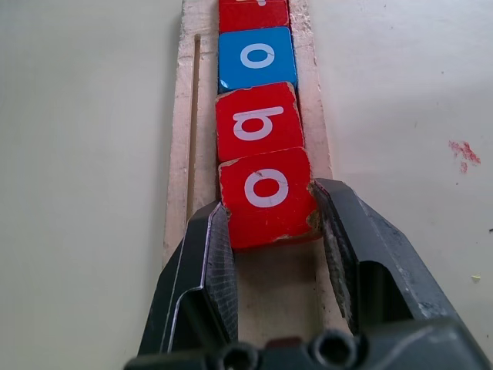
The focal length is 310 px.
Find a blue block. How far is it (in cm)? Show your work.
Pixel: (256, 57)
Edge pixels: (219, 62), (293, 56)
Apparent span = √((293 − 219)² + (62 − 56)²) = 74 px
Physical span ≈ 3.1 cm
Distance from the camera = focal length × physical span ÷ apparent span = 310 × 3.1 ÷ 74 = 13.0 cm
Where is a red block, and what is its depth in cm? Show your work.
Pixel: (257, 119)
Edge pixels: (217, 128), (297, 113)
Apparent span = √((297 − 217)² + (128 − 113)²) = 81 px
Physical span ≈ 2.9 cm
Distance from the camera = focal length × physical span ÷ apparent span = 310 × 2.9 ÷ 81 = 11.1 cm
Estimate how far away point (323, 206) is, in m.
0.087
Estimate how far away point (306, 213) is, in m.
0.094
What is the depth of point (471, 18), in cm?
14.7
